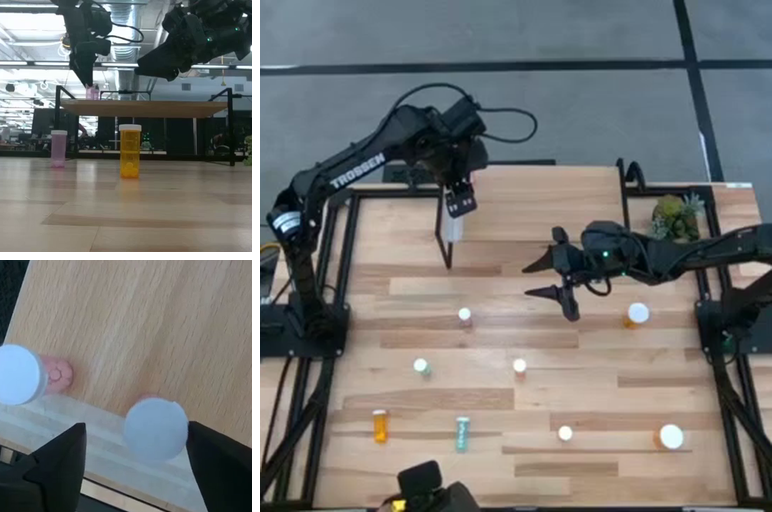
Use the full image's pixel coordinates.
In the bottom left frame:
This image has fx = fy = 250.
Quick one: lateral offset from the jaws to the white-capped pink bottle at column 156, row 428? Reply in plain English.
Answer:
About 7 mm to the right.
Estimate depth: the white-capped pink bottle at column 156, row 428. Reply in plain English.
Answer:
Roughly 100 mm from the viewpoint.
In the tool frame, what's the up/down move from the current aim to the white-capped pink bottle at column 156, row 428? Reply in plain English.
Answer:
7 mm up in the wrist view.
